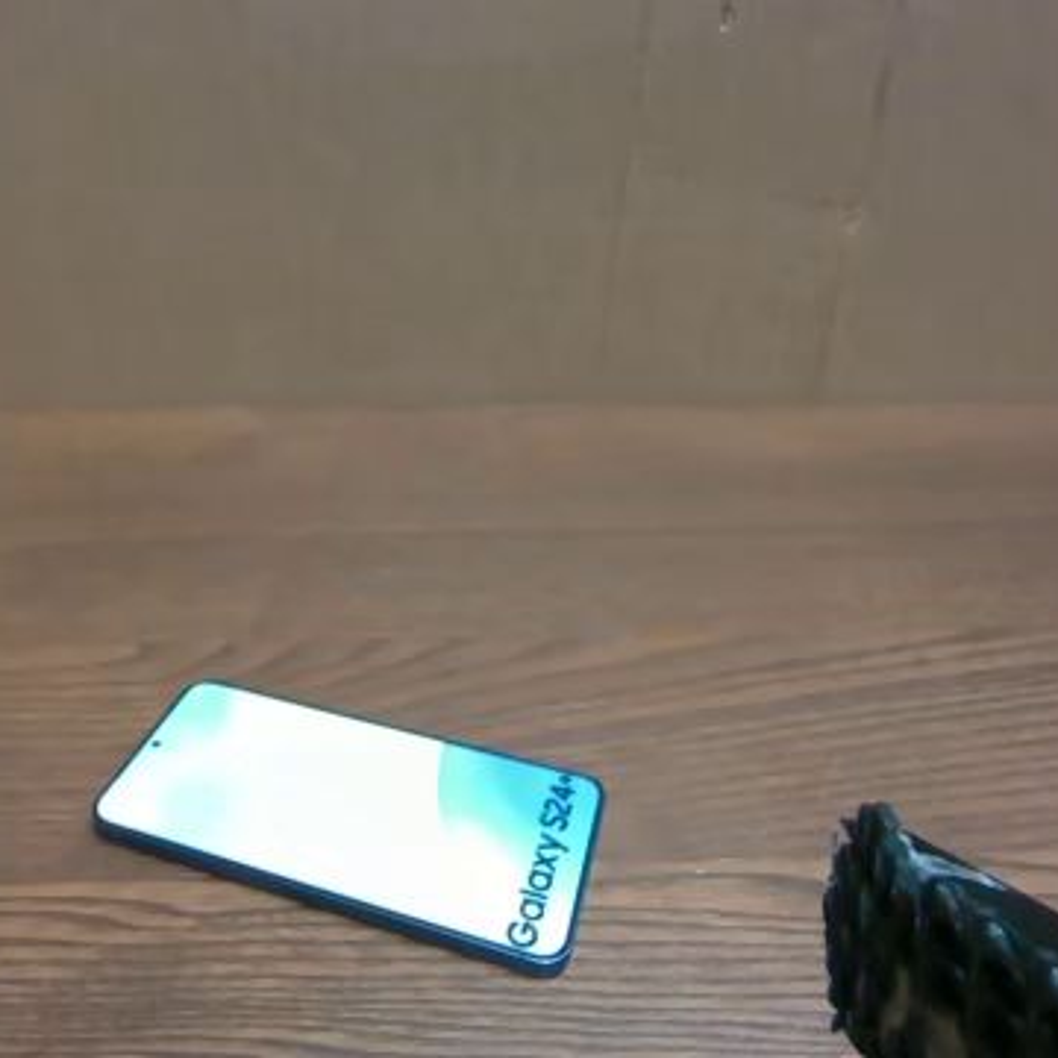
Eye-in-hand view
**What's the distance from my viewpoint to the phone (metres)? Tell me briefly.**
That's 0.302 metres.

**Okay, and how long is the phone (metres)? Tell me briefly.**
0.156 metres or so.

